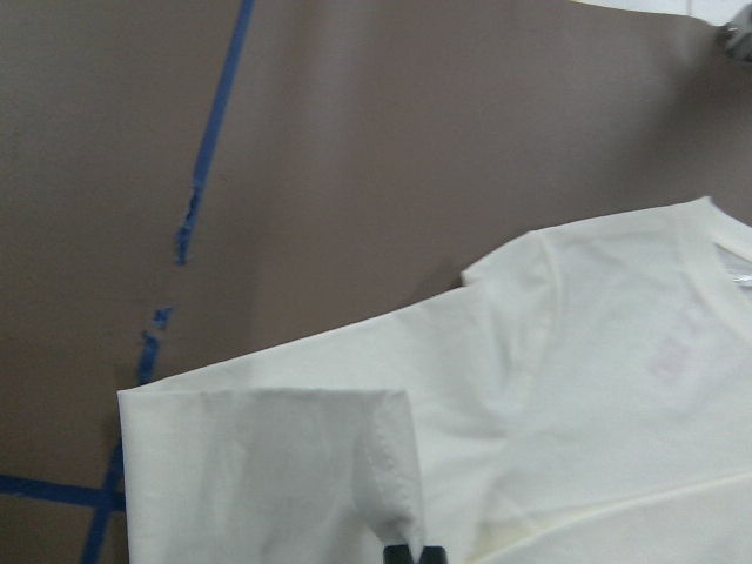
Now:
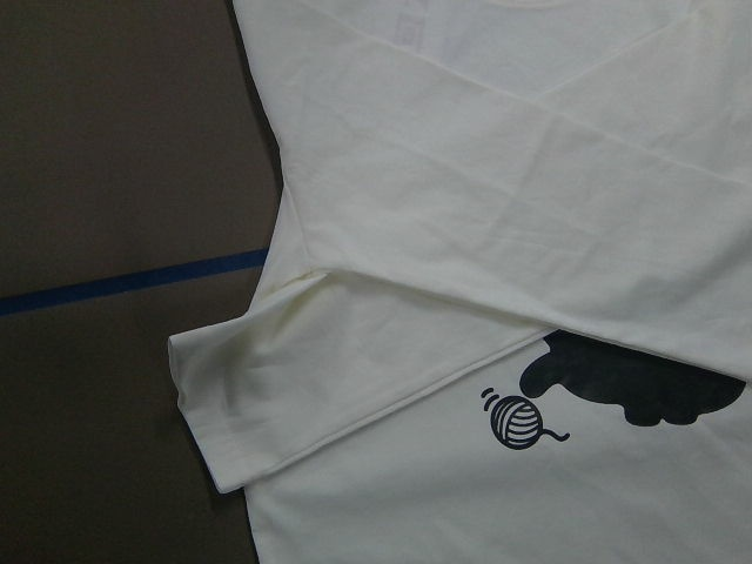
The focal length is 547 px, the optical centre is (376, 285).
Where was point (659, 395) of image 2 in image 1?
out of view
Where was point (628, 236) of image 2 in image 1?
out of view
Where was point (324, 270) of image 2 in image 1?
out of view
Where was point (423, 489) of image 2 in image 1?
out of view
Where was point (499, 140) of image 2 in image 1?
out of view
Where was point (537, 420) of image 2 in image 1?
out of view
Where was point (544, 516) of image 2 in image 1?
out of view
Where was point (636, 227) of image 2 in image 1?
out of view
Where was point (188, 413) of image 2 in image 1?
out of view
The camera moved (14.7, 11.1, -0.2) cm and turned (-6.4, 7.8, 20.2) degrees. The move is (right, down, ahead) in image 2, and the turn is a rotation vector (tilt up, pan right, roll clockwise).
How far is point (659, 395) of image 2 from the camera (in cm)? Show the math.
Same point in image 1: out of view, so can't triangulate
Depth ≈ 33.8 cm
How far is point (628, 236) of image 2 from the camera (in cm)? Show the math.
Same point in image 1: out of view, so can't triangulate
Depth ≈ 35.4 cm
